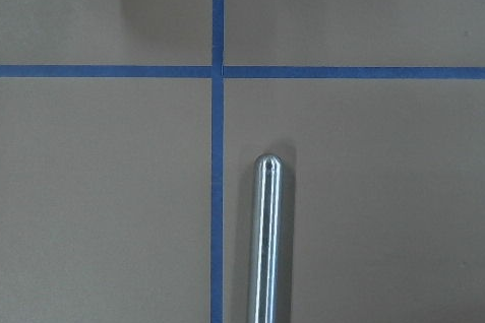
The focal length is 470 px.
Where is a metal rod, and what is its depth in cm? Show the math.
Position in the image: (262, 291)
Edge pixels: (251, 263), (277, 264)
Size in pixels = √((277 - 251)² + (264 - 263)²) = 26 px
True size ≈ 2.1 cm
Depth = focal length × true size / size in pixels = 470 × 2.1 / 26 = 38.0 cm
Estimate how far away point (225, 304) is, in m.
0.395
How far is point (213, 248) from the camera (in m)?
0.394
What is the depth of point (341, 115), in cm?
39.1
